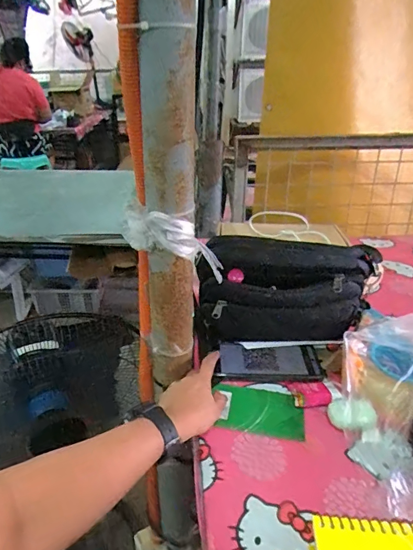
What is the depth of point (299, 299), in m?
0.576
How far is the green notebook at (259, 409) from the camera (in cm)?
55.9
